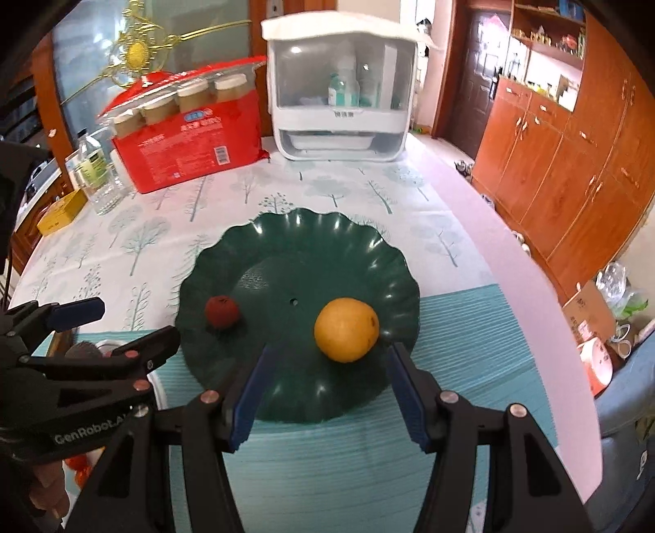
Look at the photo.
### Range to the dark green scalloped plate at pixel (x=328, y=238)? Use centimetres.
29.0 cm.

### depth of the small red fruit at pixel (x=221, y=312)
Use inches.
8.3 in.

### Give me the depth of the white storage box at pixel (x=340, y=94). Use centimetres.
33.8 cm.

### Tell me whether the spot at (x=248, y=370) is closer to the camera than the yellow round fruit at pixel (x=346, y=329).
Yes.

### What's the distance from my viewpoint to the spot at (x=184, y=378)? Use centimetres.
19.9 cm.

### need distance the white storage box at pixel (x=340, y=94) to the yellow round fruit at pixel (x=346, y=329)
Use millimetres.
384 mm.

